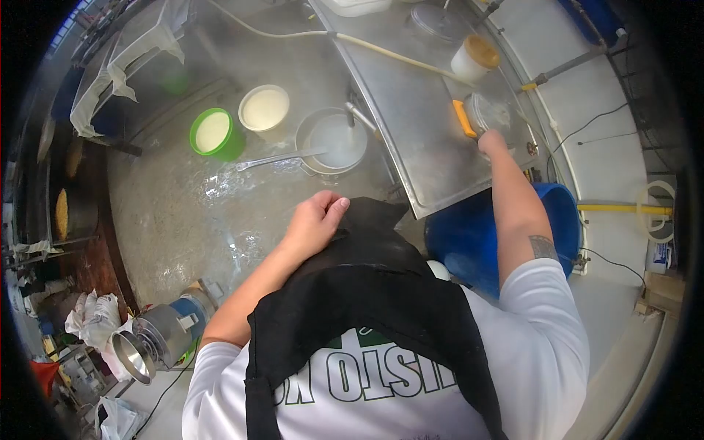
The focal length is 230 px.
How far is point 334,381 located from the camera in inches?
5.85

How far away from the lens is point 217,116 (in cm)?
99.1

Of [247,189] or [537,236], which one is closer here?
[537,236]

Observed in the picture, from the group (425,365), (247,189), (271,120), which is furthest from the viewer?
(247,189)

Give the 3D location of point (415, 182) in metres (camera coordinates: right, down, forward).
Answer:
(0.204, -0.125, 0.645)

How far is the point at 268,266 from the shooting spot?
348mm

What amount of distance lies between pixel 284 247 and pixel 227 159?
128.3 centimetres

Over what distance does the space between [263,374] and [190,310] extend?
1.290 metres

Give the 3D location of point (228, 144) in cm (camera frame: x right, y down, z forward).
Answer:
(-78.7, -52.9, 128.5)

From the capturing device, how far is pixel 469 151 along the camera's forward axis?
66.1cm

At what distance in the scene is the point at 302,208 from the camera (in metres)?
0.366

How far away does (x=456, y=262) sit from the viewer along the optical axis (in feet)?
3.371

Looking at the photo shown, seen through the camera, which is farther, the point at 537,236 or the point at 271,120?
the point at 271,120

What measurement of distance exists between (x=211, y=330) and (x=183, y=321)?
947 mm

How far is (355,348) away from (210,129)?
128.1cm

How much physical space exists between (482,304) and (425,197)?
1.634ft

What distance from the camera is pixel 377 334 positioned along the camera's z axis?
0.189 metres

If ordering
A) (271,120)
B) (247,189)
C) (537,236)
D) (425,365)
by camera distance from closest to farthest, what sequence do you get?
(425,365)
(537,236)
(271,120)
(247,189)

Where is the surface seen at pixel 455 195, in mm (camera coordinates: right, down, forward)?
(343, -91, 656)

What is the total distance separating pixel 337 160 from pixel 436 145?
58.0 cm

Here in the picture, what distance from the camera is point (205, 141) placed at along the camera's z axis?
100.9 centimetres

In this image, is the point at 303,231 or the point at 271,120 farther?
the point at 271,120

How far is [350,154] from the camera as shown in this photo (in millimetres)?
1097
